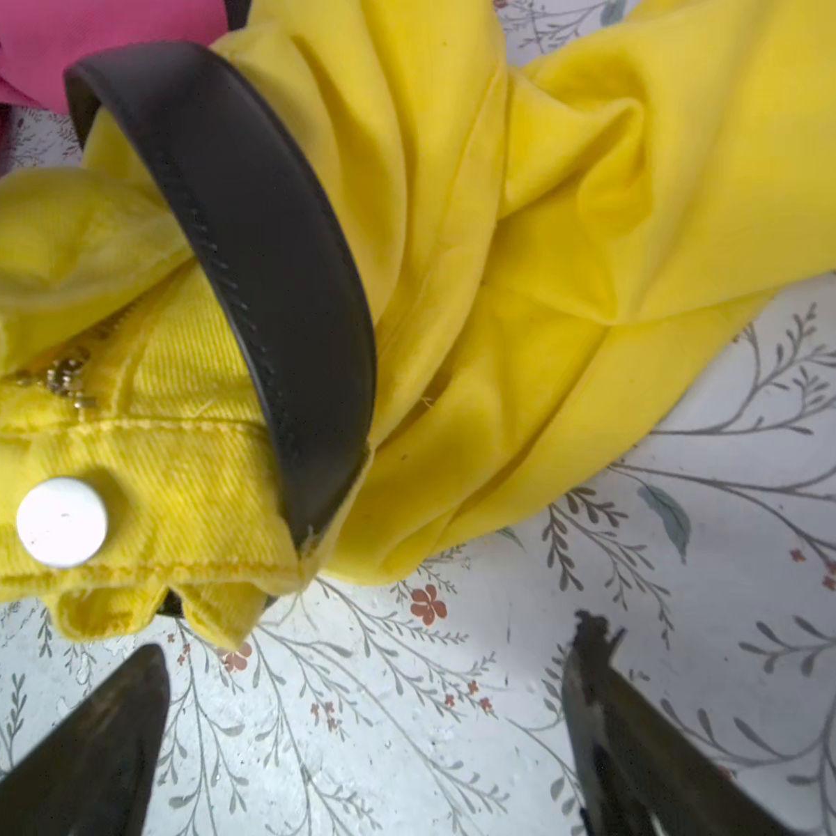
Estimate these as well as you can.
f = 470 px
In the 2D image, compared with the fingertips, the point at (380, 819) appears lower.
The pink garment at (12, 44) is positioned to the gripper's left.
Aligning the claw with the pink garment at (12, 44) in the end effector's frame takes 23.4 cm to the left and 15.0 cm up.
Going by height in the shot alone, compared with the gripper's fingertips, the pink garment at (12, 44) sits higher.
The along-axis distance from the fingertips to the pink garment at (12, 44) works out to 30.5 cm.
